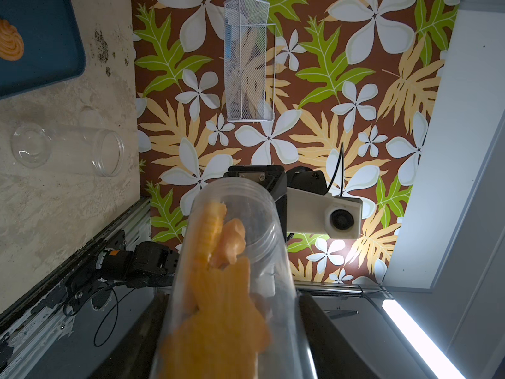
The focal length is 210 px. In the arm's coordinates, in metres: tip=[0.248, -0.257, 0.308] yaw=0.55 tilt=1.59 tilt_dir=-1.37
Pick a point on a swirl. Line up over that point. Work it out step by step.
Swirl: at (5, 44)
Spot straight below the gripper: left of the picture
Gap right in the picture: about 0.019 m
Gap up in the picture: about -0.258 m
Picture right, in the arm's axes = (cos(yaw), sin(yaw)) = (cos(0.55), sin(0.55)) = (0.853, 0.523)
Picture up, in the arm's axes = (-sin(yaw), cos(yaw)) = (-0.523, 0.853)
Move = gap right * picture right + gap up * picture up = 0.019 * (0.853, 0.523) + (-0.258) * (-0.523, 0.853) = (0.151, -0.210) m
Goal = tip + move = (0.248, -0.257) + (0.151, -0.210) = (0.399, -0.467) m
Length of the move = sqrt(0.151^2 + (-0.210)^2) = 0.259 m
Lined up before the move (within 0.02 m)? 0.259 >= 0.02, so no
